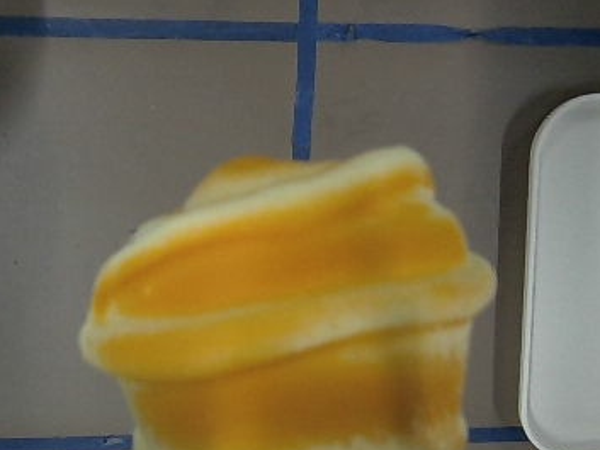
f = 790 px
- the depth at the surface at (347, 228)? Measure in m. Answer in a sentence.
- The distance from the camera to the surface at (347, 228) is 0.12m.
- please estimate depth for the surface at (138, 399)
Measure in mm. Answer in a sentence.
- The surface at (138, 399) is at a depth of 116mm.
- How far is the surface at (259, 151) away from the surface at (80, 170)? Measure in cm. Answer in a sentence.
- Taking depth into account, the surface at (259, 151) and the surface at (80, 170) are 10cm apart.
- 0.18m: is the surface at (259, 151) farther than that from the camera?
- Yes.
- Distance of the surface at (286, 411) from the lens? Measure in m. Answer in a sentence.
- Looking through the camera, the surface at (286, 411) is about 0.11m away.
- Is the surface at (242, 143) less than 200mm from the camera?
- No.
